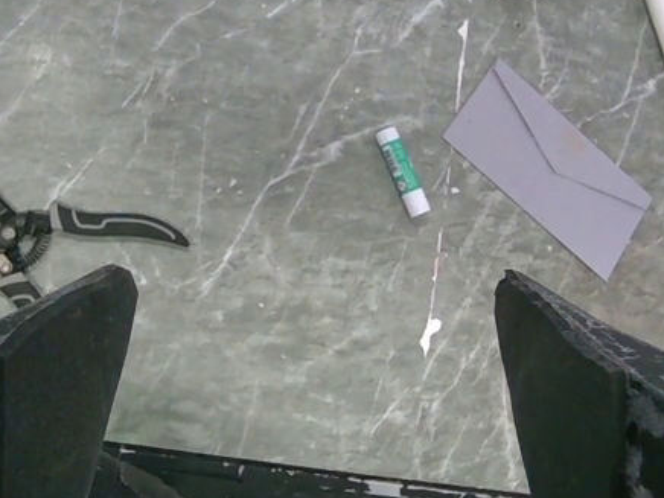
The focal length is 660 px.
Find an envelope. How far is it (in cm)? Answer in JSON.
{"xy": [509, 133], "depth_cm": 64.0}
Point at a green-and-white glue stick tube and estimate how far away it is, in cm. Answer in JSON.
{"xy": [387, 136], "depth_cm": 58.6}
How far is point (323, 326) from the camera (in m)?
0.545
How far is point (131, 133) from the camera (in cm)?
52.2
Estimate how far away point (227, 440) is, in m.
0.503
